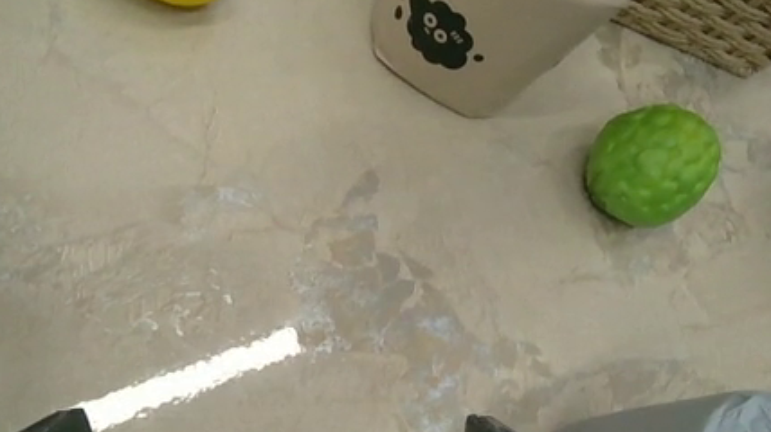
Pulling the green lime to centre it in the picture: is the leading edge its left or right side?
Left
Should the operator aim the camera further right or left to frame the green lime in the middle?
Right
